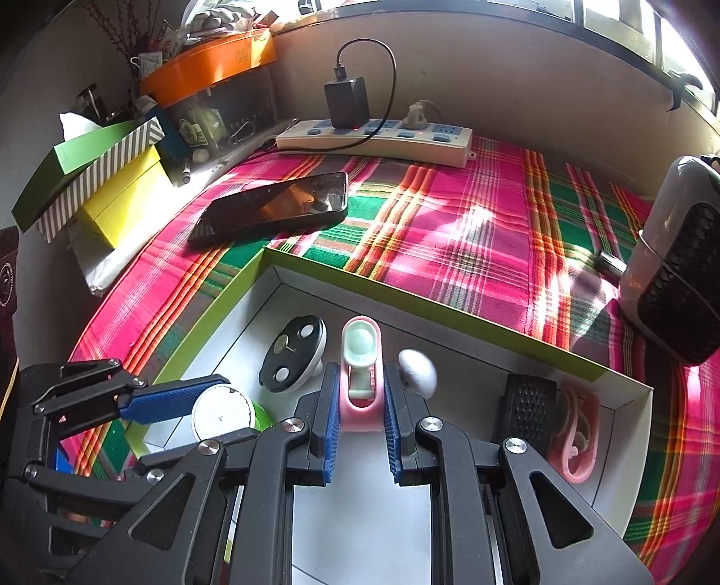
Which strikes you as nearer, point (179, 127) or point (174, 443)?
point (174, 443)

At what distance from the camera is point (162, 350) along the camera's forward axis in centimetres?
17.3

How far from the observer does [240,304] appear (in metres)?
0.16

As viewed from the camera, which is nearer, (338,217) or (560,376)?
(560,376)

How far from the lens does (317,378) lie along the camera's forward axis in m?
0.14

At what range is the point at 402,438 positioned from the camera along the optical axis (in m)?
0.07

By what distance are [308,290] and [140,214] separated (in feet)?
1.18

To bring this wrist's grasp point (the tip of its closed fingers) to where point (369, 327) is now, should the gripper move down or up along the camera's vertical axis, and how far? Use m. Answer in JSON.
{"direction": "up", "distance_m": 0.025}

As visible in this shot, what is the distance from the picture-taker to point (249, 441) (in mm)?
74

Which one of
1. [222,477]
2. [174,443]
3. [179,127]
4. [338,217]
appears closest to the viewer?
[222,477]

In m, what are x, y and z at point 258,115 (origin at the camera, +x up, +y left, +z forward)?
(0.355, 0.190, 0.416)

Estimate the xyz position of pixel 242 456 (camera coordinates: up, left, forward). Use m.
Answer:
(-0.046, 0.034, 0.068)

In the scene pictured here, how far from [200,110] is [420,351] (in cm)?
49.2

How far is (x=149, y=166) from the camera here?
296 mm

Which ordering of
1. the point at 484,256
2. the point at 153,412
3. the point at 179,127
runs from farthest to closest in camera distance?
the point at 179,127 > the point at 484,256 > the point at 153,412

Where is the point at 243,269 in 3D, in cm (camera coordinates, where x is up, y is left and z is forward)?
(1.9, 6.7, 15.3)

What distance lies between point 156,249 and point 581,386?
1.280 ft

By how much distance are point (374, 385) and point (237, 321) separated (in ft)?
0.33

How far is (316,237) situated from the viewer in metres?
0.21

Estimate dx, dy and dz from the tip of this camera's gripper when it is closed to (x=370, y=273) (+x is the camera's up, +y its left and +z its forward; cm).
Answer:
(5.6, -0.7, 5.5)

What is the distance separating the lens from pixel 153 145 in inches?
11.17

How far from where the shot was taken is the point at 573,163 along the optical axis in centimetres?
27.9

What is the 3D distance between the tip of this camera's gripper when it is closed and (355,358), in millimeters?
23

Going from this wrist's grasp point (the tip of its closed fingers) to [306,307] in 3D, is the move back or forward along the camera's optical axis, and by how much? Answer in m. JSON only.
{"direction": "forward", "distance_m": 0.044}

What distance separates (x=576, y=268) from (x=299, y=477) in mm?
224

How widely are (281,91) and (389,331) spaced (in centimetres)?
53.8

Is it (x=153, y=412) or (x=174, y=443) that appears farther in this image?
(x=174, y=443)
